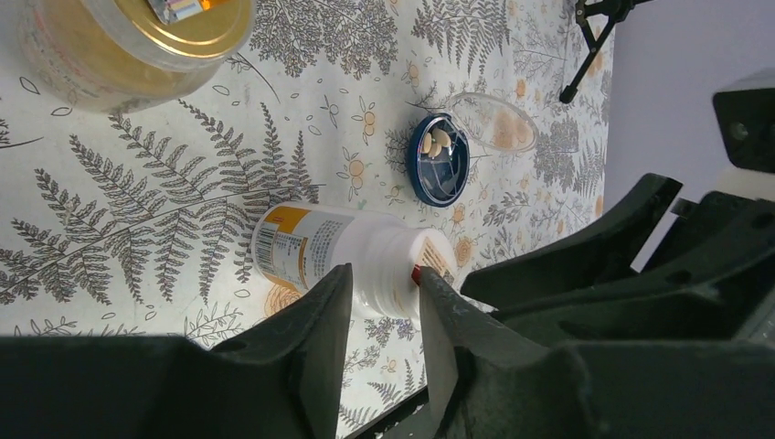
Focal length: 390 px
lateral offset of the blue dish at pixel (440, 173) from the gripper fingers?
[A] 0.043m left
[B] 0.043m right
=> B
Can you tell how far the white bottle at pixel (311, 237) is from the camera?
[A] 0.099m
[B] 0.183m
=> B
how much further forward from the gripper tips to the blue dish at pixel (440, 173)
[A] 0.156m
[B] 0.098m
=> A
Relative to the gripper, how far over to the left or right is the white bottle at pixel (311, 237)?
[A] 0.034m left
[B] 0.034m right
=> A
